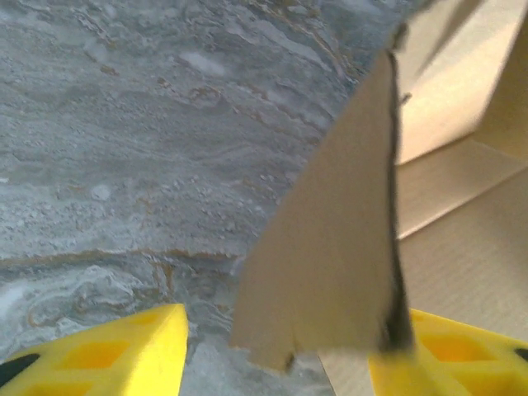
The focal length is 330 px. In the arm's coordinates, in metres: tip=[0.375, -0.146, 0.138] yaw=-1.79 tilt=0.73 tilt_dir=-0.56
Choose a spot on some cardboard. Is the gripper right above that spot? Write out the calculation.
Cardboard: pixel (463, 233)
Going straight down, the gripper lands at: (219, 297)
Gap right in the image ≈ 0.195 m
Gap up in the image ≈ 0.045 m
Image right, in the arm's axes = (cos(yaw), sin(yaw)) = (cos(-1.79), sin(-1.79)) = (-0.217, -0.976)
Image up, in the arm's axes = (-sin(yaw), cos(yaw)) = (0.976, -0.217)
Move = gap right * image right + gap up * image up = 0.195 * (-0.217, -0.976) + 0.045 * (0.976, -0.217) = (0.002, -0.200) m
Target = tip + move = (0.375, -0.146) + (0.002, -0.200) = (0.377, -0.346) m
Distance to move = sqrt(0.002^2 + (-0.200)^2) = 0.200 m
Lined up (within 0.02 m)? 0.200 >= 0.02, so no
